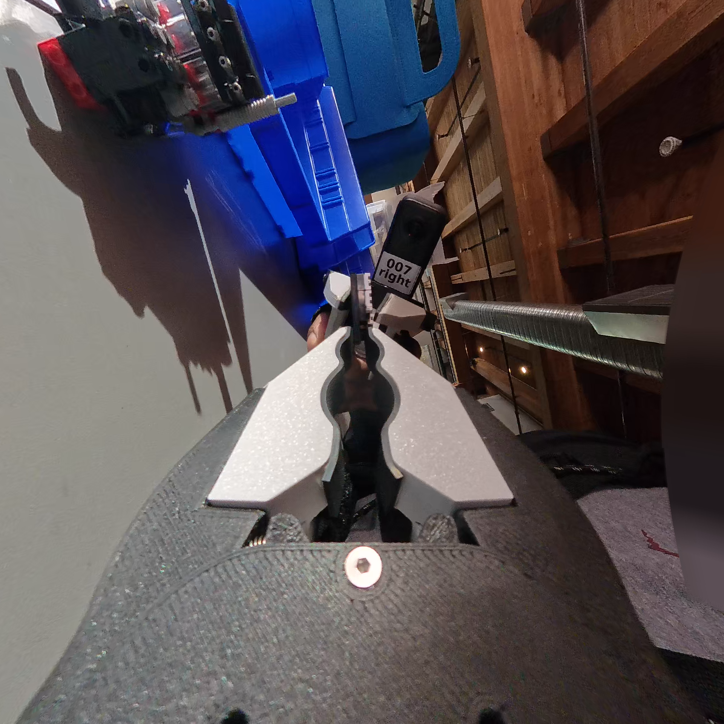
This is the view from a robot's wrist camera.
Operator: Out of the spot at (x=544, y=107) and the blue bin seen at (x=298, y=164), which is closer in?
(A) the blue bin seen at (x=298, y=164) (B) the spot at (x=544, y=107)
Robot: A
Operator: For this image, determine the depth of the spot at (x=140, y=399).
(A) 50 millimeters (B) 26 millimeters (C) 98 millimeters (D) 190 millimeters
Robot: C
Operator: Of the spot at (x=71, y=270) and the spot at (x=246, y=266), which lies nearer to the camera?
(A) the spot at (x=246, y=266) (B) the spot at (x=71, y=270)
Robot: B
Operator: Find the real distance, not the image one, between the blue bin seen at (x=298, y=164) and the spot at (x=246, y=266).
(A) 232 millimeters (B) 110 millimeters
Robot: B
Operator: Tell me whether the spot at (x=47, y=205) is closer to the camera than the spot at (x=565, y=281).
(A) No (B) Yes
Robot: B
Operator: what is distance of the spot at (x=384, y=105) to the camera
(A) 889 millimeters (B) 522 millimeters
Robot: B
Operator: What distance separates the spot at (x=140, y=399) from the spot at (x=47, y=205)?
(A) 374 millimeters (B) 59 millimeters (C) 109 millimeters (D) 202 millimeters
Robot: B
